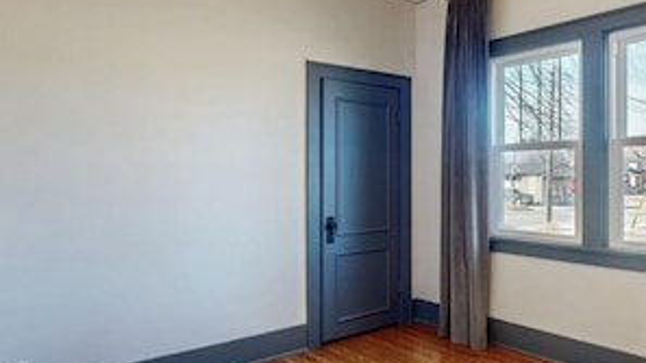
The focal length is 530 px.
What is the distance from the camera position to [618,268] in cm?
317

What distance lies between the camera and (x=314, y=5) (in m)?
4.24

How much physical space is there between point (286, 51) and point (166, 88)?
94 centimetres

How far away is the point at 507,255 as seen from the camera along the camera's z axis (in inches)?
156

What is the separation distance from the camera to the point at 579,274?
3.42 m

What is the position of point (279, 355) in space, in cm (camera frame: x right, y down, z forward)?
(-27, 129, 407)

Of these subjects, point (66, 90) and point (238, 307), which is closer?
point (66, 90)

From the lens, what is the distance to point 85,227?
3397 millimetres

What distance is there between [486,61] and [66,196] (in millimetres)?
2974

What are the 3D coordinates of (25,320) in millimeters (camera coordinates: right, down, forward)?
(-1560, 753, 3241)

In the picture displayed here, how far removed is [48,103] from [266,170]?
1.39 m

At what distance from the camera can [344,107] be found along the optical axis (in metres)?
4.41

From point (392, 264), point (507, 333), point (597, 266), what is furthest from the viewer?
point (392, 264)

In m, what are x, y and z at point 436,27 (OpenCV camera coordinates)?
(1.04, -1.37, 4.57)

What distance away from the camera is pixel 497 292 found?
4029mm

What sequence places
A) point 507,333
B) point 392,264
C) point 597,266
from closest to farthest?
point 597,266, point 507,333, point 392,264

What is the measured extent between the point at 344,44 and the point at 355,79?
294mm

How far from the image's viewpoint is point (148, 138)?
11.7 ft

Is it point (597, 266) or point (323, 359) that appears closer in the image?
point (597, 266)

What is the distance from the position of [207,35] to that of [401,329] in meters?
2.84

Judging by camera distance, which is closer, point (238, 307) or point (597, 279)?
point (597, 279)

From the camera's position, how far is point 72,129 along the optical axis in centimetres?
335

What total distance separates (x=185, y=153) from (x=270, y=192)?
67 centimetres
